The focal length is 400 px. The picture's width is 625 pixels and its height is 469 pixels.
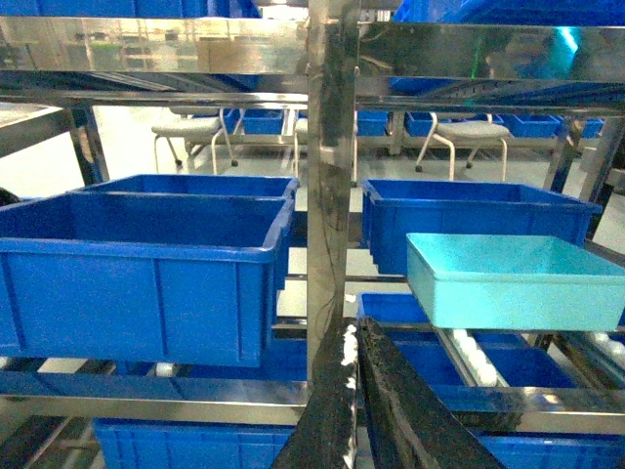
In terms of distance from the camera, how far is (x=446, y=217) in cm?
85.5

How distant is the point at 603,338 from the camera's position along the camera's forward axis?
0.643m

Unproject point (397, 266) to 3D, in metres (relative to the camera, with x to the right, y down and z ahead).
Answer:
(0.169, 0.050, 0.871)

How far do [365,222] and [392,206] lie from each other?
20.4 centimetres

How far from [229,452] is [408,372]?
786 millimetres

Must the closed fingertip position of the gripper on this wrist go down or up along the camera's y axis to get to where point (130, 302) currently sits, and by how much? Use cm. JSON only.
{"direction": "down", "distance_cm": 5.1}

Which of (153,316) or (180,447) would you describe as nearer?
(153,316)

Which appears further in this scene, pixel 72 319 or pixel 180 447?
pixel 180 447

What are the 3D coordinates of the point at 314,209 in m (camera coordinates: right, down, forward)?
(-0.005, -0.031, 0.362)

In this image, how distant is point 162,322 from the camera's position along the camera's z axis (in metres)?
0.501

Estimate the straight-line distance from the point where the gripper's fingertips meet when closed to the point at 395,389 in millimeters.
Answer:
27

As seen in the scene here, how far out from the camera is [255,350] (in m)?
0.520

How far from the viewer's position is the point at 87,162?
44.15 inches

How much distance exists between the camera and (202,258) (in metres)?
0.463

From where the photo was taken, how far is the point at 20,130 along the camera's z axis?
0.919 m

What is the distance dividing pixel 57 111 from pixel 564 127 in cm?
131.7

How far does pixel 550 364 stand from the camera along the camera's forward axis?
0.988 metres

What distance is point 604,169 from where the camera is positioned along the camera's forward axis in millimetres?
1064

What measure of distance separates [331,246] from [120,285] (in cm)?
28.3

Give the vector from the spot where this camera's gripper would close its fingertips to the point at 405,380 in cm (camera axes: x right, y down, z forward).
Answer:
(0.8, 0.4, -2.5)

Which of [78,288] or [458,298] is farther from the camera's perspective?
[458,298]

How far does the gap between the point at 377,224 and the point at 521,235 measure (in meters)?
0.307

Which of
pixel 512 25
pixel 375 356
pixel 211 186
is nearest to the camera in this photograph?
pixel 375 356

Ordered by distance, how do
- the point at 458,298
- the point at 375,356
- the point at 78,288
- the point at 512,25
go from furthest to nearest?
the point at 458,298 > the point at 78,288 > the point at 512,25 > the point at 375,356

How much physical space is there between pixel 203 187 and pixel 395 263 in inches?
24.47

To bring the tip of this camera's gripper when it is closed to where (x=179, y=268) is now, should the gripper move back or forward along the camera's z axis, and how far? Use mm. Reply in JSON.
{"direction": "forward", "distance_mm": 379}

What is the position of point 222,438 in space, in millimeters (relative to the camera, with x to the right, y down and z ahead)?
(-183, 362, 731)
